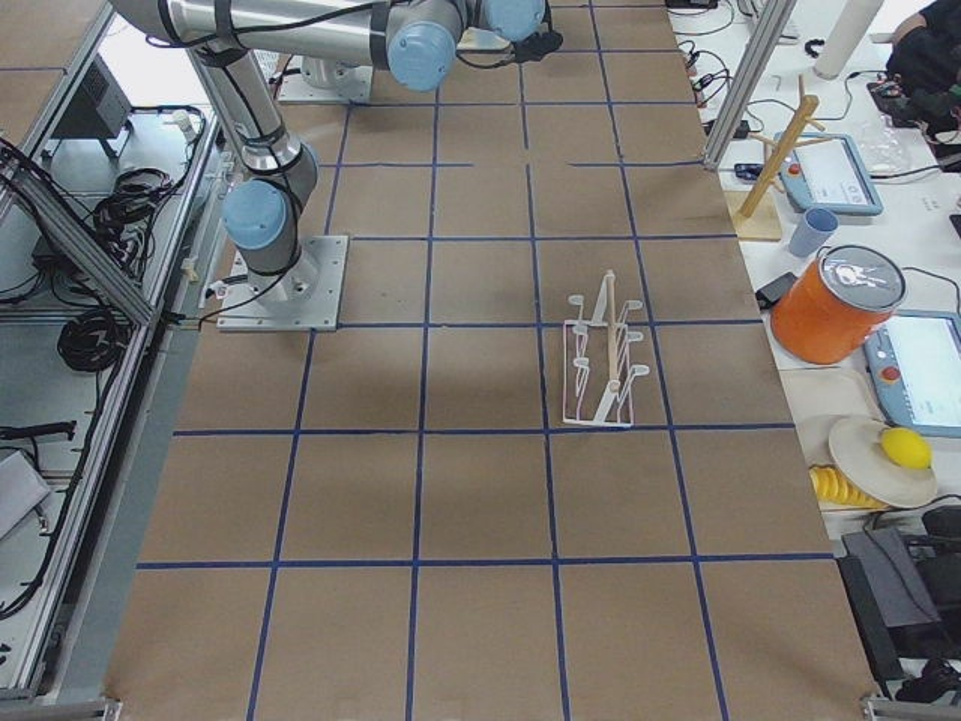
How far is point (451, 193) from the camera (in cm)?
137.2
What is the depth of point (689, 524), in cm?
97.1
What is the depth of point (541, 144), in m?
1.455
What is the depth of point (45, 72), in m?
1.562
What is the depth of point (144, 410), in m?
1.967
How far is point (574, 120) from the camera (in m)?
1.506
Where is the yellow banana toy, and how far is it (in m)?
(831, 484), 1.042 m
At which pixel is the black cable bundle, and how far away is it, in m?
(93, 341), 1.969 m
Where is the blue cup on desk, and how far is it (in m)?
(816, 227), 1.302 m
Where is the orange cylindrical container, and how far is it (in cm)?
(847, 292), 105.7 cm
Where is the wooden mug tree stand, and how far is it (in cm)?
(777, 153), 125.3 cm
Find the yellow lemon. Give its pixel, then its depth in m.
(903, 446), 1.041 m
